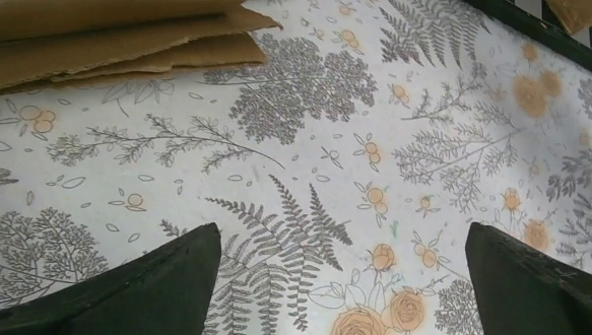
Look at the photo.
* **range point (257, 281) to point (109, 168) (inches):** 4.2
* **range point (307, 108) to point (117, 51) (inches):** 5.2
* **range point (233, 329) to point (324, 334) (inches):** 2.2
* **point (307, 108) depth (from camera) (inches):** 12.4
